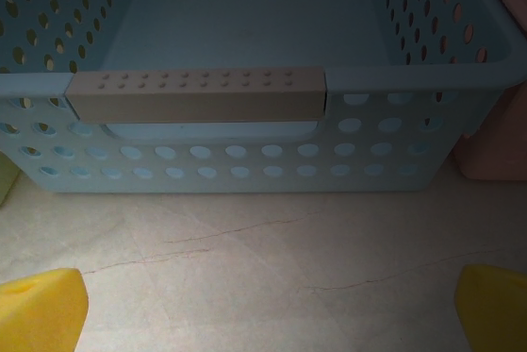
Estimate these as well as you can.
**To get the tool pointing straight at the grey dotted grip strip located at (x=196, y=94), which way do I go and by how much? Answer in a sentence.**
Depth aside, aligning with the grey dotted grip strip located at (x=196, y=94) needs a move of 2.2 centimetres to the left and 3.8 centimetres up.

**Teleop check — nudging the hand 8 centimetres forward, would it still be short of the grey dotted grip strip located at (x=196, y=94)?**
no

